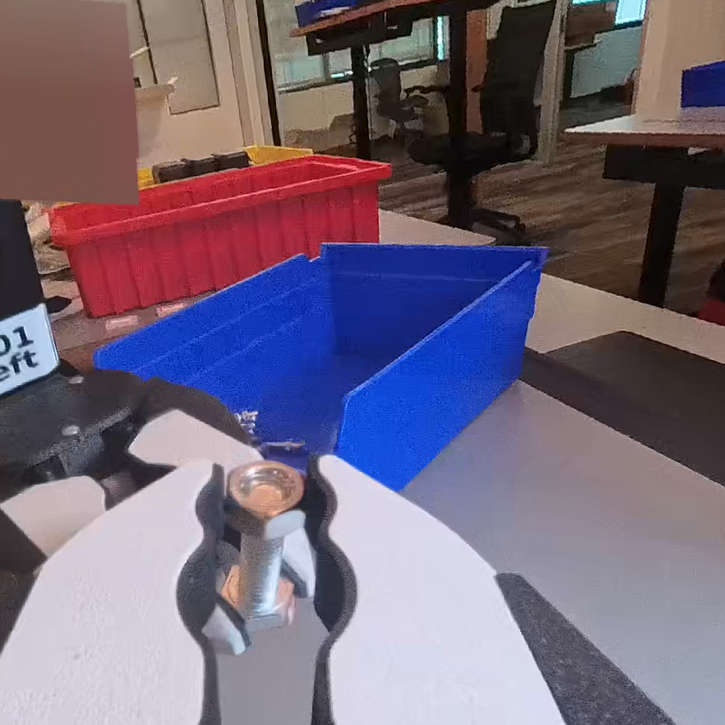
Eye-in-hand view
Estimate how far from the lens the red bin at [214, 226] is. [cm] 82 cm
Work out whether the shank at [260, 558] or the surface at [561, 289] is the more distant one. The surface at [561, 289]
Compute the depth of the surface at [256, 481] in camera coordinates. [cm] 13 cm
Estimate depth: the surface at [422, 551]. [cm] 10 cm
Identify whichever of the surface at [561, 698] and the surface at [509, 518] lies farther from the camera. The surface at [509, 518]
